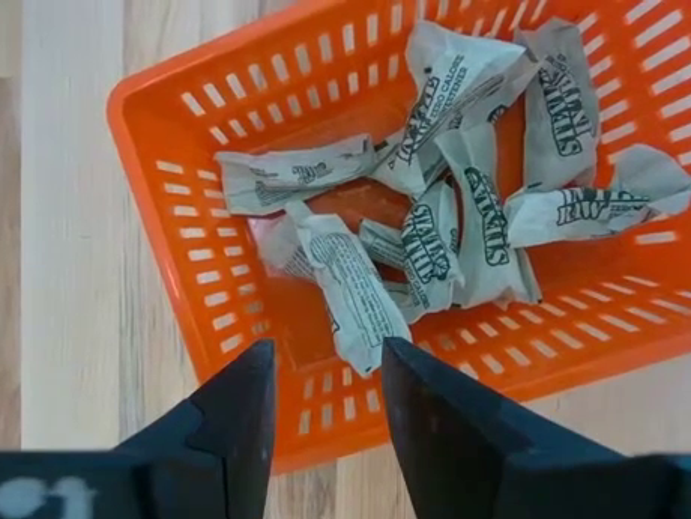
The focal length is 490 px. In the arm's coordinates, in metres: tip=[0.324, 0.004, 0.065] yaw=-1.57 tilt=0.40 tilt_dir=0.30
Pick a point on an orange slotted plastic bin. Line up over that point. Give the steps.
Orange slotted plastic bin: pixel (242, 106)
Going straight down, the gripper lands at: (338, 347)
Offset right in the picture ~ -0.030 m
Offset up in the picture ~ 0.074 m
Picture right, in the arm's axes = (cos(yaw), sin(yaw)) = (cos(-1.57), sin(-1.57)) = (0.001, -1.000)
Picture up, in the arm's axes = (-sin(yaw), cos(yaw)) = (1.000, 0.001)
Move = offset right * picture right + offset up * picture up = -0.030 * (0.001, -1.000) + 0.074 * (1.000, 0.001) = (0.074, 0.030) m
New position = tip + move = (0.324, 0.004) + (0.074, 0.030) = (0.398, 0.034) m
Distance to move = sqrt(0.074**2 + 0.030**2) = 0.080 m
Lined up to begin with (within 0.02 m)? 0.080 >= 0.02, so no
